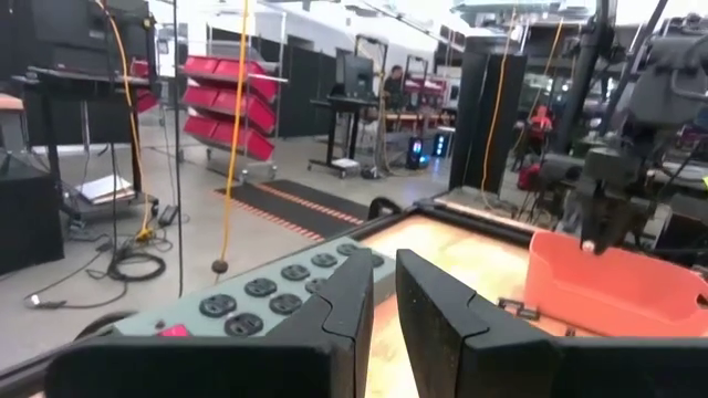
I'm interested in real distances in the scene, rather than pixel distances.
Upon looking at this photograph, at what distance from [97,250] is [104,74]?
1.143m

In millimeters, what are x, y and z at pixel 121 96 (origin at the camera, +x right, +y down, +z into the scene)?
(-1576, -709, 2370)

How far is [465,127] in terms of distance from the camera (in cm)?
350.2

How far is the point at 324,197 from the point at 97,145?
2.194m

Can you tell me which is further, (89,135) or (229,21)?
(229,21)

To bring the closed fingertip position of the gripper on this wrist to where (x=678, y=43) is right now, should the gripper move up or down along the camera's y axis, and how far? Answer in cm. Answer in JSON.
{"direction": "up", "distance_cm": 18.7}

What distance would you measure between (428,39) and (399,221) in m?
5.179

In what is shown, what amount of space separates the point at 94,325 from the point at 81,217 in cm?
269.1

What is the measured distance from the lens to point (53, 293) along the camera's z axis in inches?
69.85

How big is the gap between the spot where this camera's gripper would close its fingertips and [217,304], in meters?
0.278

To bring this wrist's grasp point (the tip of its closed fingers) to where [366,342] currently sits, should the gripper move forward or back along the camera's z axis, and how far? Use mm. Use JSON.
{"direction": "back", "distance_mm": 30}

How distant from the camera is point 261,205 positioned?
3145mm

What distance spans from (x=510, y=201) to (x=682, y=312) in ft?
10.417

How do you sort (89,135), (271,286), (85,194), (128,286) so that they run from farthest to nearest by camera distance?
1. (89,135)
2. (85,194)
3. (128,286)
4. (271,286)

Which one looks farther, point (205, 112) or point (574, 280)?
point (205, 112)

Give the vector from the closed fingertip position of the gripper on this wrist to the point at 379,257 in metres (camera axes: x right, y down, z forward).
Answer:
(0.021, 0.054, 0.373)

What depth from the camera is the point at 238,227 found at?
2.640 m

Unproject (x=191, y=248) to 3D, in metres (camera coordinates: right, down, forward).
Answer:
(-1.060, 0.292, 2.291)

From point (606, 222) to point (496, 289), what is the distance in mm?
171

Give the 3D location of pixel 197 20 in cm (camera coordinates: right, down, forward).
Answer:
(-186.3, -212.9, 414.5)

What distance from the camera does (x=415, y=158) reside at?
4.854 m

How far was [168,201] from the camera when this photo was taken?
2941 mm

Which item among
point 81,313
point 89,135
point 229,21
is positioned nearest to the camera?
point 81,313

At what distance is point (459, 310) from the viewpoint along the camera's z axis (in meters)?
0.067

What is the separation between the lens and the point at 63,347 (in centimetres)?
30.2

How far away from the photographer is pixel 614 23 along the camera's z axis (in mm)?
1056

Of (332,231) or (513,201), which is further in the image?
(513,201)
